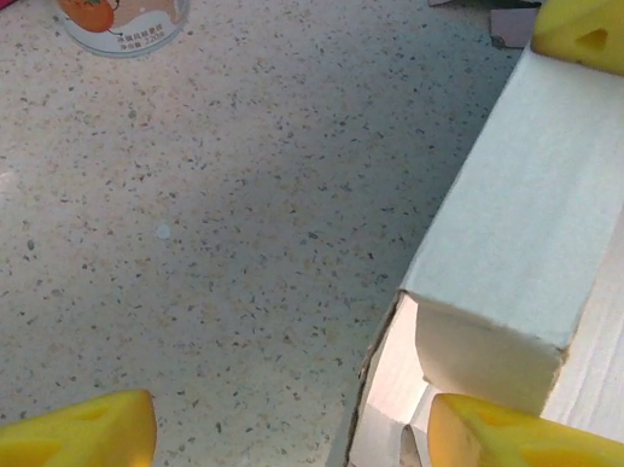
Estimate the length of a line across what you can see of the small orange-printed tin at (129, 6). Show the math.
Actual size ~ 6.8 cm
Endpoints: (58, 6), (187, 6)
Size in pixels = 187 - 58 = 129 px
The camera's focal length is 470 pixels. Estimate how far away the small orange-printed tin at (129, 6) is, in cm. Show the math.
Depth = focal length * actual size / size in pixels = 470 * 6.8 / 129 = 24.8 cm
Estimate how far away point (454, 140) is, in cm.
25.1
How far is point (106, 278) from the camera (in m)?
0.22
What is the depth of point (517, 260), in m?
0.08
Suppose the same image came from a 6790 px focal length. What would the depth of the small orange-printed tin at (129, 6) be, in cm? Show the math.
Depth = focal length * actual size / size in pixels = 6790 * 6.8 / 129 = 357.9 cm
